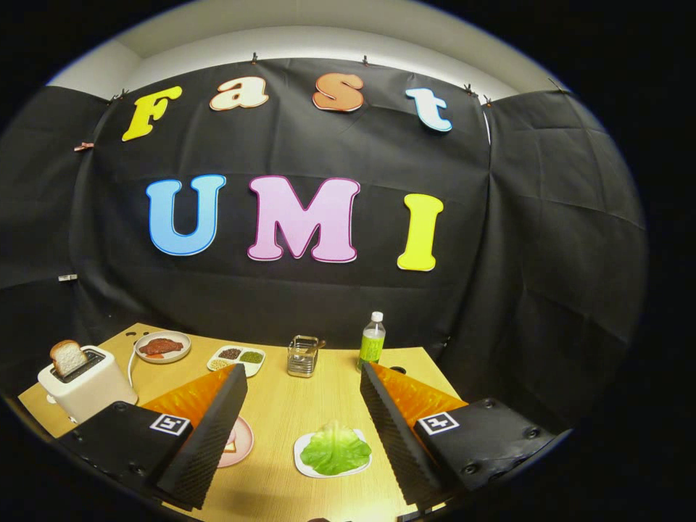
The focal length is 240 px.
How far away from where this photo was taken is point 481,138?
84.3 centimetres

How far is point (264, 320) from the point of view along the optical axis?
799 millimetres

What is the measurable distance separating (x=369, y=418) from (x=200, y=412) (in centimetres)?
50.4

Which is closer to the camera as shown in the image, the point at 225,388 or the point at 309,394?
the point at 225,388

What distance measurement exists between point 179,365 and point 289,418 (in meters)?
0.406

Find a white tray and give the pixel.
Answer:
(302, 467)

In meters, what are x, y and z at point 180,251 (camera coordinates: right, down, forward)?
(-0.596, -0.048, 0.705)

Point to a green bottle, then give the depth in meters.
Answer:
[371, 341], 0.602 meters

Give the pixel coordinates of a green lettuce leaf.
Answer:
(336, 450)

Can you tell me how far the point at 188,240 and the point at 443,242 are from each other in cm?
95.4

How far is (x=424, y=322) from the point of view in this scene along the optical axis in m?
0.934

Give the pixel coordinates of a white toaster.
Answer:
[89,385]

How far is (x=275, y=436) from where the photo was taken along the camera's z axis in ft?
1.119

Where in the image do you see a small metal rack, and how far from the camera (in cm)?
(302, 355), 59.6 cm

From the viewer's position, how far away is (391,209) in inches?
32.20

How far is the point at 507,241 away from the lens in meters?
0.821

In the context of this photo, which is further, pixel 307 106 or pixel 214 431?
pixel 307 106

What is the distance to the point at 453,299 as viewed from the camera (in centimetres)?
94.4

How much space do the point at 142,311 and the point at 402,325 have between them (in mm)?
1113

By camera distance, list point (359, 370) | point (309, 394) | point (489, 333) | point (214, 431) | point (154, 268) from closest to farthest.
point (214, 431) → point (309, 394) → point (359, 370) → point (154, 268) → point (489, 333)

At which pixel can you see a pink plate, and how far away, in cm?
(241,443), 28.6 cm

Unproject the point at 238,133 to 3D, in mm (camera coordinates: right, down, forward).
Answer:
(-371, -540, 677)

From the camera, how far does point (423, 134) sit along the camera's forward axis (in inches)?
31.50
